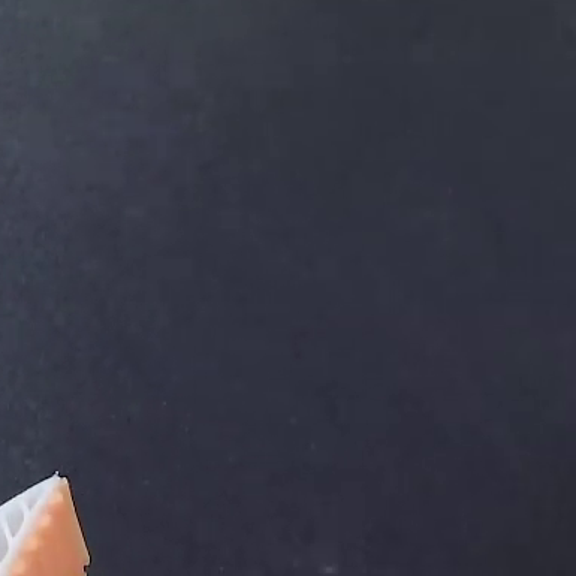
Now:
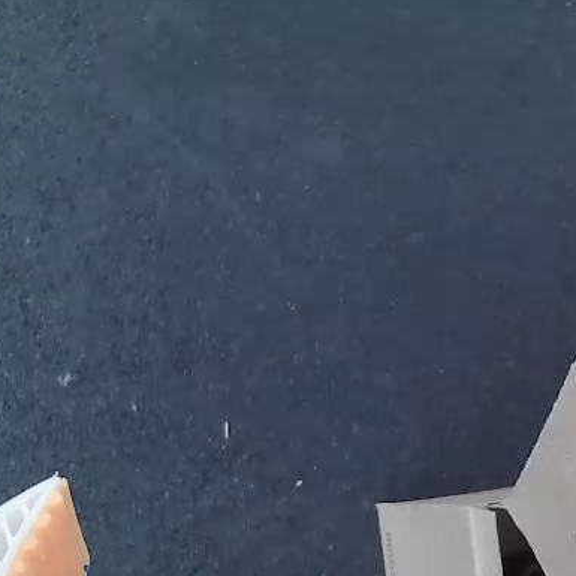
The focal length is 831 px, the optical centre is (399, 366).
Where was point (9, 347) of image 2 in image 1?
[276, 532]
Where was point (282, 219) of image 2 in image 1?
[542, 446]
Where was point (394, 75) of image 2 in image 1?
out of view
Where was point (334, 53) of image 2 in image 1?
out of view
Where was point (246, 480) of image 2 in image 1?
out of view
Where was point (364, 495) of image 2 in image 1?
out of view
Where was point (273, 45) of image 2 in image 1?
[539, 275]
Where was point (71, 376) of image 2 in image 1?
[336, 567]
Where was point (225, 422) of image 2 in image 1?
out of view
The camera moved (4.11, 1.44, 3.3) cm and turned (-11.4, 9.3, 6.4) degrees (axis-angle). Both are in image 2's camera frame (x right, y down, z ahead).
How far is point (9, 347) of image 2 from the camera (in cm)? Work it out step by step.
Same point in image 1: (276, 532)
Lens distortion: too large to triangulate
Estimated depth ≈ 23.3 cm
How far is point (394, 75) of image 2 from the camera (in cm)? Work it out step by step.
Same point in image 1: out of view, so can't triangulate
Estimated depth ≈ 28.5 cm
